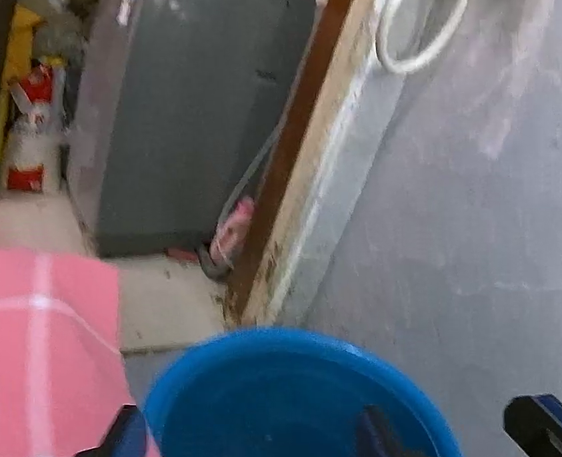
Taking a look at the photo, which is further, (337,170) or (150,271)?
(150,271)

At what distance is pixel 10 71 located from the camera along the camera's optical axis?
1.12 meters

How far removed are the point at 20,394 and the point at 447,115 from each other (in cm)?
77.8

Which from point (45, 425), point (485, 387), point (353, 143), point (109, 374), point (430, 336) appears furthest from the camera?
point (353, 143)

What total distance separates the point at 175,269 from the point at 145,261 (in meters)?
0.09

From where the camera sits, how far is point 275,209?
0.92 metres

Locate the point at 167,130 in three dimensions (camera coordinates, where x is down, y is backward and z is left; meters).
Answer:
(-0.261, -1.013, 0.287)

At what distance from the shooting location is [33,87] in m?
1.18

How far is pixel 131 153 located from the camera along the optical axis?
990 mm

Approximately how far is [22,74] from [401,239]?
1325mm

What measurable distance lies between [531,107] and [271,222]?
23.50 inches

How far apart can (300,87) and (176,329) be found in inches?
24.97

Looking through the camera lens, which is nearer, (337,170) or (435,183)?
(435,183)

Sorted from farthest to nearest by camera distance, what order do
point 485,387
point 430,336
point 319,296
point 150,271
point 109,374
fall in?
1. point 150,271
2. point 319,296
3. point 430,336
4. point 485,387
5. point 109,374

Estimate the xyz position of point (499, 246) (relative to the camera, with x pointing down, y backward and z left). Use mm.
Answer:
(15, -621, -367)

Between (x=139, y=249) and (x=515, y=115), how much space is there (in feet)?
3.33

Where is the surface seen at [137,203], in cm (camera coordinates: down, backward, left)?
(-7.7, -107.4, 39.0)

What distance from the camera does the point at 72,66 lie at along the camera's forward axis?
1.29 metres

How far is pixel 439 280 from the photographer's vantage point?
71.7 centimetres

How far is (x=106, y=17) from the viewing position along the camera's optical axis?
1.00 metres

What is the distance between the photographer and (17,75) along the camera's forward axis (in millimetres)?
1149

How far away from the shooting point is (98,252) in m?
1.09
